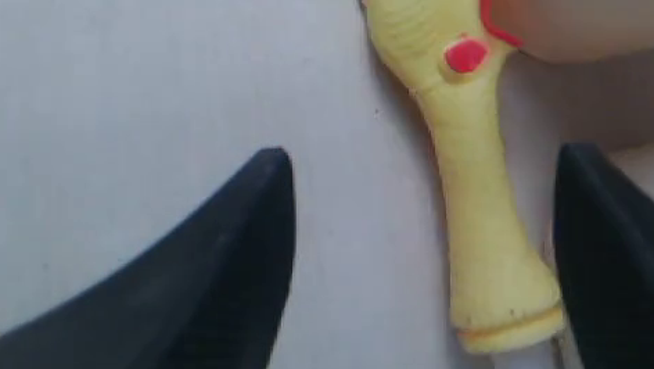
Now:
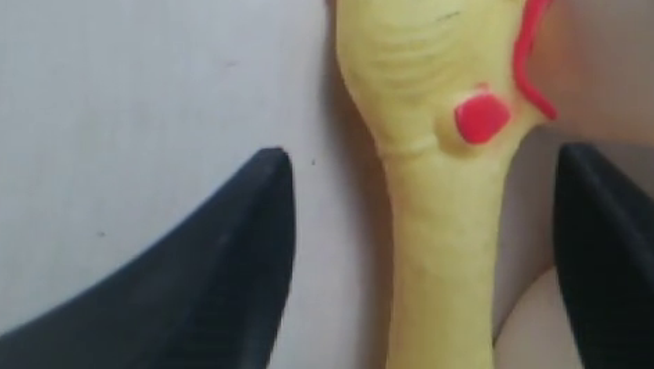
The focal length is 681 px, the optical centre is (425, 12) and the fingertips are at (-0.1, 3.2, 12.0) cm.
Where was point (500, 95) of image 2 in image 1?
[477, 38]
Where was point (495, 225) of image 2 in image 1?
[493, 120]
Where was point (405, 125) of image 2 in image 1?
[418, 71]
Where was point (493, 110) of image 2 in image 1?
[473, 48]
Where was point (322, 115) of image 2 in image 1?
[374, 80]
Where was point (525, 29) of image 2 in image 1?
out of view
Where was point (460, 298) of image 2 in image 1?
[477, 171]
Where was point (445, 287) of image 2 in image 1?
[466, 166]
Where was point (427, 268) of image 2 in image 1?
[452, 156]
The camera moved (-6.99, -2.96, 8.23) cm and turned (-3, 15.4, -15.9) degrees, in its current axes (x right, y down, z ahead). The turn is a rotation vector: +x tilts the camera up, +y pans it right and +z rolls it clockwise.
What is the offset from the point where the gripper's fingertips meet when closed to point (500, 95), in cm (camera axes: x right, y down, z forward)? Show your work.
In image 1: (477, 38)
Lens distortion: small
Corrected for the turn = (477, 38) rotated by (3, -15.4, 15.9) degrees = (290, -9)
Parallax in x = 290 - 500 = -210 px
Pixels from centre = 290 - 425 = -135 px
Depth = (focal length * move right - pixels from centre * move ahead) / parallax = (681 * (-6.99) - (-135) * 8.23) / (-210) = (-4760.19 - (-1111.05)) / (-210) = -3649.14 / (-210) = 17.4 cm
Right of the camera = (x - centre x) * depth / focal length = (500 - 425) * 17.4 / 681 = 1.9 cm
Down from the camera = (y - centre y) * depth / focal length = (95 - 12) * 17.4 / 681 = 2.1 cm
Offset = (right, down, depth) - fingertips = (1.9, 2.1, 17.4) - (-0.1, 3.2, 12.0) = (2.0, -1.1, 5.4) cm
If I closed now, would that point be between the fingertips? no
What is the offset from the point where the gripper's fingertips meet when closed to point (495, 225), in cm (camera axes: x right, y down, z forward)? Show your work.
In image 1: (493, 120)
Lens distortion: small
Corrected for the turn = (493, 120) rotated by (3, -15.4, 15.9) degrees = (283, 74)
Parallax in x = 283 - 495 = -212 px
Pixels from centre = 283 - 425 = -142 px
Depth = (focal length * move right - pixels from centre * move ahead) / parallax = (681 * (-6.99) - (-142) * 8.23) / (-212) = (-4760.19 - (-1168.66)) / (-212) = -3591.53 / (-212) = 16.9 cm
Right of the camera = (x - centre x) * depth / focal length = (495 - 425) * 16.9 / 681 = 1.7 cm
Down from the camera = (y - centre y) * depth / focal length = (225 - 12) * 16.9 / 681 = 5.3 cm
Offset = (right, down, depth) - fingertips = (1.7, 5.3, 16.9) - (-0.1, 3.2, 12.0) = (1.8, 2.1, 4.9) cm
If I closed now, would that point be between the fingertips? no
